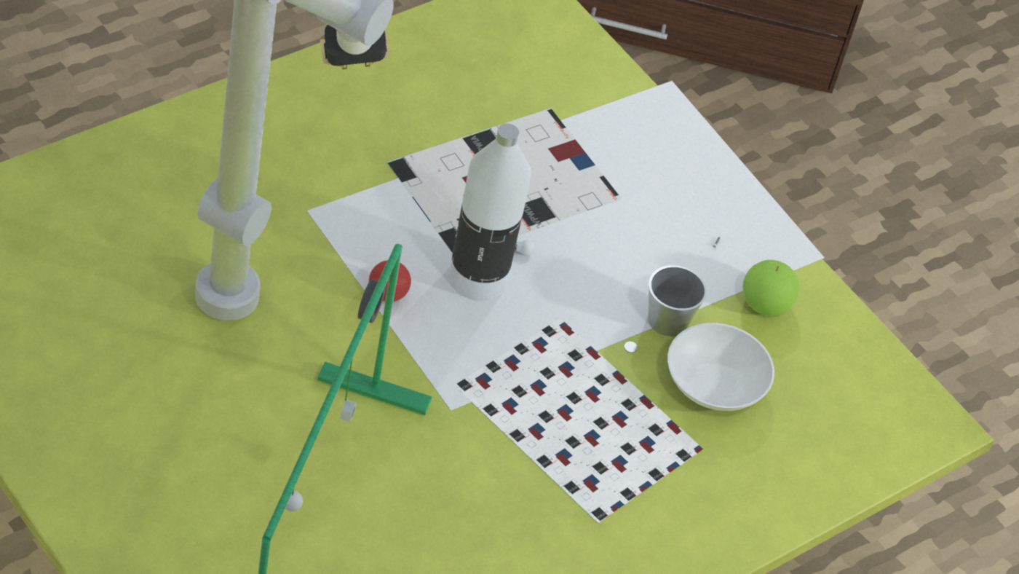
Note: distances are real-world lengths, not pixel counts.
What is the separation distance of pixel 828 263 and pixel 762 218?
0.898m

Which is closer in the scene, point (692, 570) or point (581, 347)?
point (692, 570)

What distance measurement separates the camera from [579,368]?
11.614ft

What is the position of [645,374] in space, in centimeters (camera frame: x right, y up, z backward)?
(19.7, -12.7, -355.1)

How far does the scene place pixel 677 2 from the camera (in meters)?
4.853

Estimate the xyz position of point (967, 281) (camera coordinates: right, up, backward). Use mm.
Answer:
(871, 10, -4678)

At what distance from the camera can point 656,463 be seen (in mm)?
3448

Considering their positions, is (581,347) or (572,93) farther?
(572,93)

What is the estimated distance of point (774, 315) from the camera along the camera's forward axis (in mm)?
3637

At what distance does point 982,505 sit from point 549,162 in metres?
1.099

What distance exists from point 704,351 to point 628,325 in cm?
11.7

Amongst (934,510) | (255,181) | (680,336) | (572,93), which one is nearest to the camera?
(255,181)

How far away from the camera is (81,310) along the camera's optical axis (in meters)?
3.478

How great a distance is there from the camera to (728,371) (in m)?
3.572

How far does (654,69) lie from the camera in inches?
194.27

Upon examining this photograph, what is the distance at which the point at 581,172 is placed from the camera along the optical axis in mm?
3796

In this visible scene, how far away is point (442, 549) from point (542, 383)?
33.0cm
